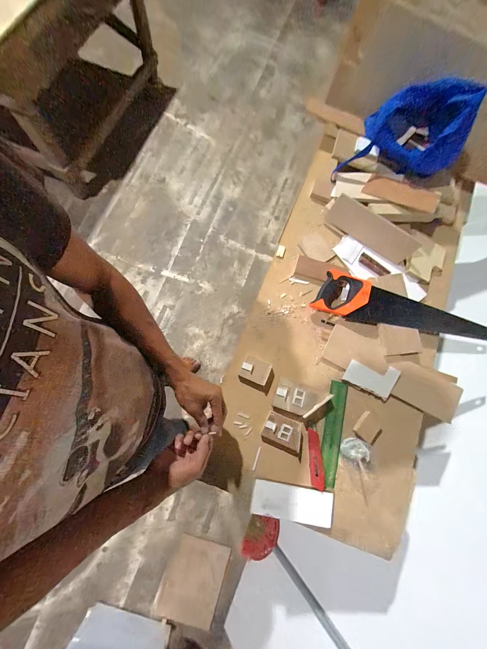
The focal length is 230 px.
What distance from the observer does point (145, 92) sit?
66.42 inches

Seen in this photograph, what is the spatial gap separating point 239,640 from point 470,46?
8.297 ft

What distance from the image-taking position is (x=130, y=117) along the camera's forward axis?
167.9cm

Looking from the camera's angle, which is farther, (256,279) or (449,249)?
(256,279)

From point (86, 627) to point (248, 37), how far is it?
9.993 ft

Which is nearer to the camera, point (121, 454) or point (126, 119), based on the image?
point (121, 454)

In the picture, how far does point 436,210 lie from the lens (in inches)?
26.09

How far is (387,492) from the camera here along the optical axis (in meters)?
0.582

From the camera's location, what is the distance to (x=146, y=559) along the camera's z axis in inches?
46.72

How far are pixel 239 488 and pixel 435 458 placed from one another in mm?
756

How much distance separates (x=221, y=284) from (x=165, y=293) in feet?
1.174

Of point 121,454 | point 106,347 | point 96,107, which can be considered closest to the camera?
point 106,347

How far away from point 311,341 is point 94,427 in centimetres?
51.5

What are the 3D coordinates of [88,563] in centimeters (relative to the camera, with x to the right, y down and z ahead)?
(-77.5, 119.2, 115.9)

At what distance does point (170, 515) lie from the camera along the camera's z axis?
47.96 inches

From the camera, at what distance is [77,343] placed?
233 mm

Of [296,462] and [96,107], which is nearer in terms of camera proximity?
[296,462]

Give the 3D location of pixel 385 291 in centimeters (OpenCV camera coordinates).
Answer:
(38.5, -9.1, 62.9)

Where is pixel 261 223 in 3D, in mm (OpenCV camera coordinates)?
(123, -683, 1570)

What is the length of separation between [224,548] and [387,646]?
0.725 meters

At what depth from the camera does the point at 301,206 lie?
721 millimetres

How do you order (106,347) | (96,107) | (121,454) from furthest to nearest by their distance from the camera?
(96,107), (121,454), (106,347)

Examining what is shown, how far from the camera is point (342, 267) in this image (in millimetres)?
659
